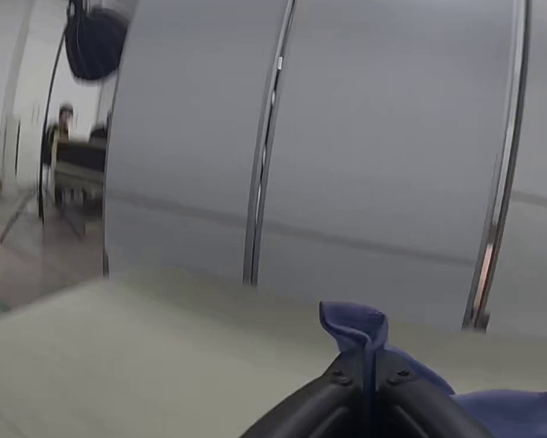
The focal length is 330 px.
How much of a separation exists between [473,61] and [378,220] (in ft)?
2.587

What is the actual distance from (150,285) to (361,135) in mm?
963

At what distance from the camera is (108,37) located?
8.759ft

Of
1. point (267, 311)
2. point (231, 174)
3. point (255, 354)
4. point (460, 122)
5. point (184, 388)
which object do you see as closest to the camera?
point (184, 388)

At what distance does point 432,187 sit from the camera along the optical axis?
121.4 centimetres

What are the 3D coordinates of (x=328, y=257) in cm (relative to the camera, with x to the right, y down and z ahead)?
(23.0, 16.4, 140.7)

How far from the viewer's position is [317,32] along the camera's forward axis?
51.28 inches

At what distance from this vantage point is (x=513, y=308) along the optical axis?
44.44 inches

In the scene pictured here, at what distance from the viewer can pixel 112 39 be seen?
2697 mm

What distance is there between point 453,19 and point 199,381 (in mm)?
1522

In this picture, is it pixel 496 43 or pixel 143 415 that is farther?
pixel 496 43

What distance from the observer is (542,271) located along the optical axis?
1066 millimetres

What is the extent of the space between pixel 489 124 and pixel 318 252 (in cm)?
89.7

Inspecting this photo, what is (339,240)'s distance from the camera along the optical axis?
1.380 meters

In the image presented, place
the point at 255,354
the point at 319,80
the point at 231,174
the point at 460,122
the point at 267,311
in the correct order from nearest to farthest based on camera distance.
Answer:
1. the point at 255,354
2. the point at 267,311
3. the point at 460,122
4. the point at 319,80
5. the point at 231,174

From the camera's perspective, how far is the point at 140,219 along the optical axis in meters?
1.740

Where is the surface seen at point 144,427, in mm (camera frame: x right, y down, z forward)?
(-234, 332, 469)

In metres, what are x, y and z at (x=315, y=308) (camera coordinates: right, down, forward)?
(0.123, 0.277, 1.010)

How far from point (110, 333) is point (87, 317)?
0.333 ft

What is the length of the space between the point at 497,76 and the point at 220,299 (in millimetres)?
1337

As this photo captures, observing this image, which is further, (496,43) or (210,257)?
(210,257)

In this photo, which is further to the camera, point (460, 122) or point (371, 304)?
point (371, 304)

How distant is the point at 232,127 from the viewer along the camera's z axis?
1.483m
